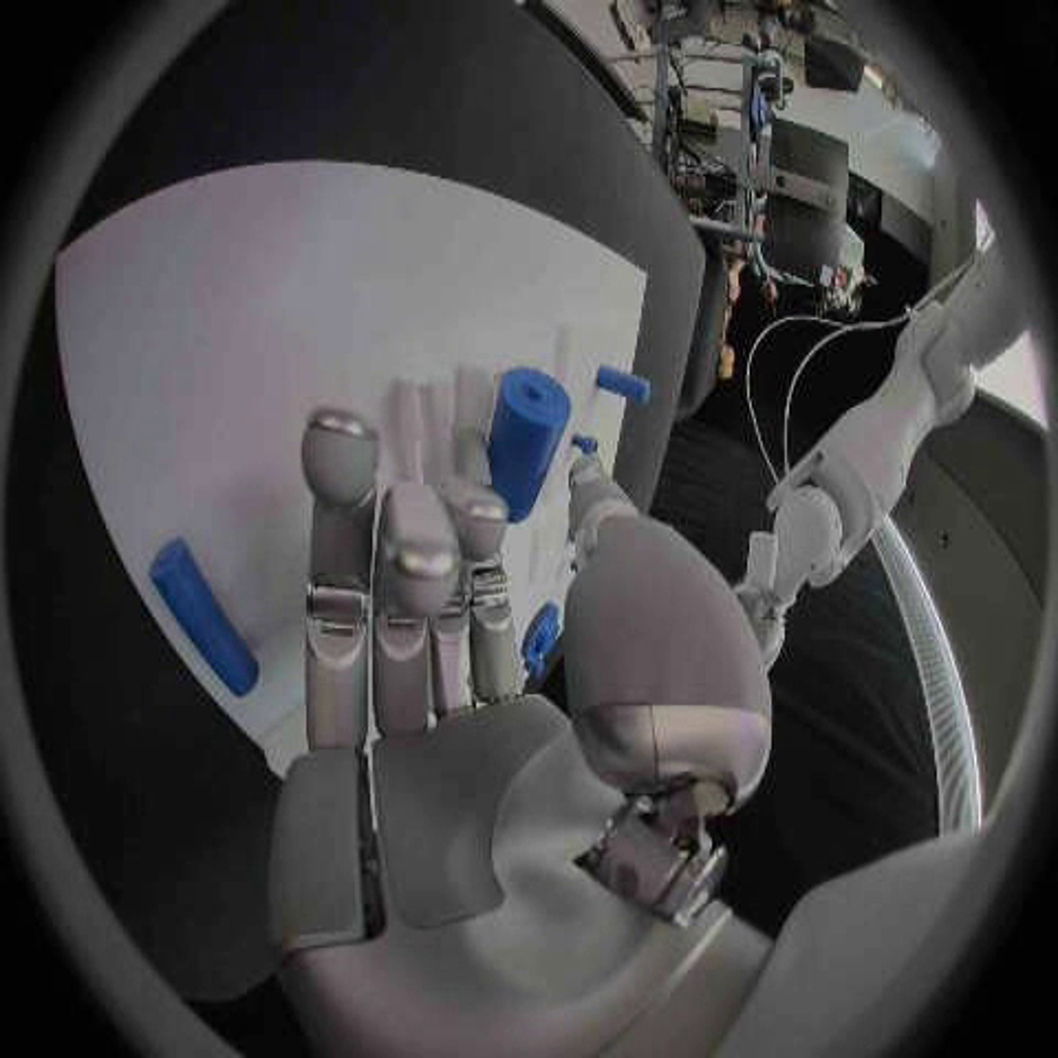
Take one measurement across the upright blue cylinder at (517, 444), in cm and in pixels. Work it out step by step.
True size ≈ 2.9 cm
Edge pixels: (490, 440), (555, 451)
Size in pixels = √((555 − 490)² + (451 − 440)²) = 66 px
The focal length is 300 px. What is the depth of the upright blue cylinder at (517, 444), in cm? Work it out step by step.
Distance = focal length × true size ÷ size in pixels = 300 × 2.9 ÷ 66 = 13.2 cm
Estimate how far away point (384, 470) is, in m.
0.11
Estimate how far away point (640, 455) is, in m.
0.47
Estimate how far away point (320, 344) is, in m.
0.08
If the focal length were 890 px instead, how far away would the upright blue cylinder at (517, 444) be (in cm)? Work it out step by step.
Distance = focal length × true size ÷ size in pixels = 890 × 2.9 ÷ 66 = 39.1 cm
